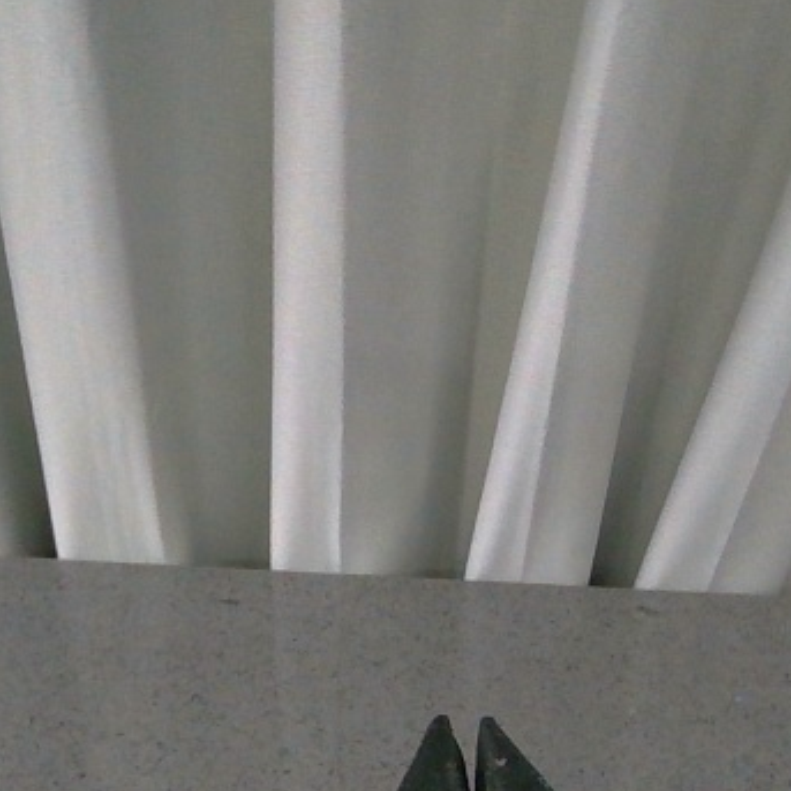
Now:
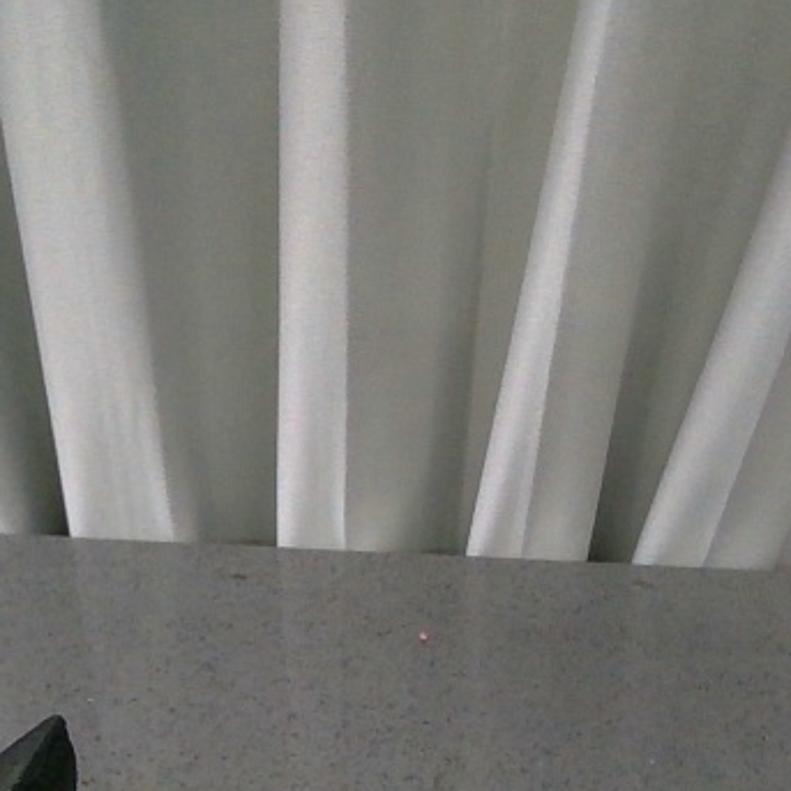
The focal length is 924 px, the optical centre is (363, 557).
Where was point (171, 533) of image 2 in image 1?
[162, 556]
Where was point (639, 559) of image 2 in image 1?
[642, 584]
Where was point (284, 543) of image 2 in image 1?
[278, 566]
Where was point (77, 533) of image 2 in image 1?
[64, 555]
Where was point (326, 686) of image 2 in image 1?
[320, 719]
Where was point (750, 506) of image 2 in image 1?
[756, 530]
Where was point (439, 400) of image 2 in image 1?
[437, 421]
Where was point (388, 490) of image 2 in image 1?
[384, 512]
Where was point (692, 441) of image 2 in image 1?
[698, 465]
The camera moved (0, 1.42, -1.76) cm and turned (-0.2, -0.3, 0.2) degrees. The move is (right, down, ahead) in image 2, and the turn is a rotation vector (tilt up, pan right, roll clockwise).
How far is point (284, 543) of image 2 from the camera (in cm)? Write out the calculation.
Same point in image 1: (278, 566)
Lens distortion: small
Without the rotation = (278, 566) rotated by (0.2, 0.3, -0.2) degrees = (283, 563)
Disparity in y = 563 - 543 = 20 px
Pixels from centre = 563 - 557 = 6 px
Depth = (focal length * move down - pixels from centre * move ahead) / disparity = (924 * 1.42 - 6 * (-1.76)) / 20 = (1312.08 - (-10.56)) / 20 = 1322.64 / 20 = 66.1 cm
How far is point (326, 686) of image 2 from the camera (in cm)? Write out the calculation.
Same point in image 1: (320, 719)
Lens distortion: small
Without the rotation = (320, 719) rotated by (0.2, 0.3, -0.2) degrees = (325, 716)
Disparity in y = 716 - 686 = 30 px
Pixels from centre = 716 - 557 = 159 px
Depth = (focal length * move down - pixels from centre * move ahead) / disparity = (924 * 1.42 - 159 * (-1.76)) / 30 = (1312.08 - (-279.84)) / 30 = 1591.92 / 30 = 53.1 cm
